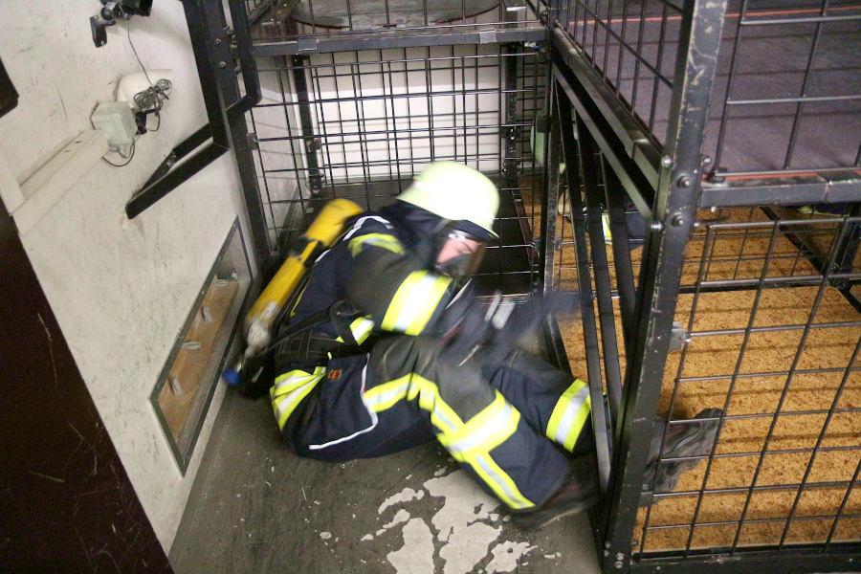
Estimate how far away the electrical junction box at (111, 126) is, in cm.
147.6
